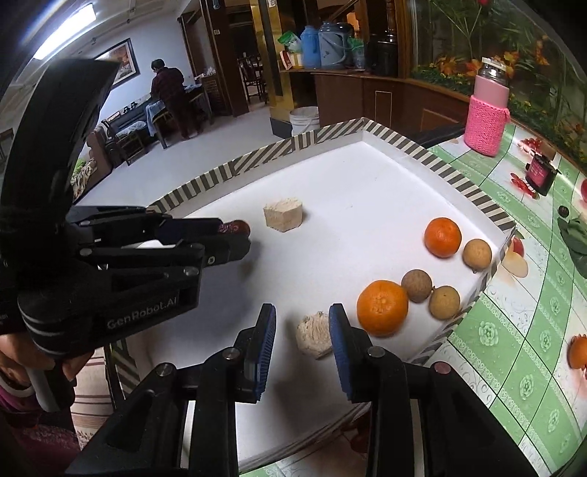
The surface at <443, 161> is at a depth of 18.7 cm.
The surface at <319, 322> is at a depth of 12.6 cm.
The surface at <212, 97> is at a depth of 293.2 cm.
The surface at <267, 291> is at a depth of 16.3 cm.
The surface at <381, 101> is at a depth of 107.4 cm.
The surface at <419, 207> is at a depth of 19.9 cm.
